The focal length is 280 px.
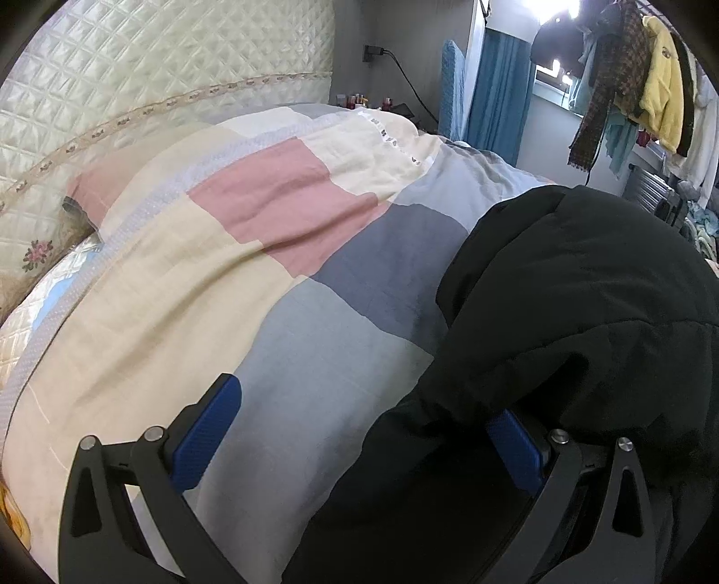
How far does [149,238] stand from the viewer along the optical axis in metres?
0.195

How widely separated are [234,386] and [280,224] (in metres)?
0.191

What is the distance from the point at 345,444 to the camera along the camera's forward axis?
0.126 meters

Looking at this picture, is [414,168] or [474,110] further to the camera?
[474,110]

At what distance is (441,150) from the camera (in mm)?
528

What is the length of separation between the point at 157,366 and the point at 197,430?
0.345 feet

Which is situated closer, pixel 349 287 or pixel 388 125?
pixel 349 287

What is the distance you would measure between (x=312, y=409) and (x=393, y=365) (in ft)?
0.204

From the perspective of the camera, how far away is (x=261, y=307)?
0.192m

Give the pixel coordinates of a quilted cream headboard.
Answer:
(134, 90)

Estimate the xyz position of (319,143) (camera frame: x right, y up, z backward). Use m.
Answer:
(-0.052, 0.217, -0.346)

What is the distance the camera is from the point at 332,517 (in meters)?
0.098

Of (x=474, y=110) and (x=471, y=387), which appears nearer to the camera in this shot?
(x=471, y=387)

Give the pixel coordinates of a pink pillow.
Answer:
(104, 184)

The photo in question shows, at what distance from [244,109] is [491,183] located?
53.0 centimetres

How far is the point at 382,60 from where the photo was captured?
0.885m

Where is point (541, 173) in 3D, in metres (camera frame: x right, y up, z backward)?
(1.358, 0.904, -1.537)

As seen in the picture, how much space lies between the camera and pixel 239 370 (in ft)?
0.486

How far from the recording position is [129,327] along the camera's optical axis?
0.487ft
